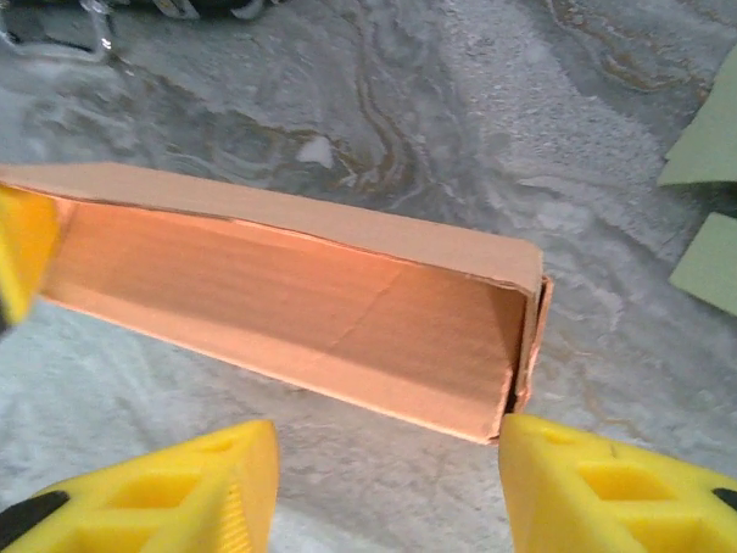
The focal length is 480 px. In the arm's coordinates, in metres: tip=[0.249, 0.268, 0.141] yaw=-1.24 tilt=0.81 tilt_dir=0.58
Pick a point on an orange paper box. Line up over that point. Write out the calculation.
Orange paper box: at (297, 297)
Where the gripper would land: (462, 432)
Gap right in the picture ≈ -0.031 m
Gap up in the picture ≈ 0.037 m
Picture right, in the arm's axes = (cos(yaw), sin(yaw)) = (cos(-1.24), sin(-1.24)) = (0.325, -0.946)
Picture up, in the arm's axes = (-sin(yaw), cos(yaw)) = (0.946, 0.325)
Move = gap right × picture right + gap up × picture up = -0.031 × (0.325, -0.946) + 0.037 × (0.946, 0.325) = (0.025, 0.041) m
New position = tip + move = (0.249, 0.268) + (0.025, 0.041) = (0.274, 0.309) m
Length of the move = √(0.025² + 0.041²) = 0.048 m
Lined up before the move (within 0.02 m)? 0.048 ≥ 0.02, so no
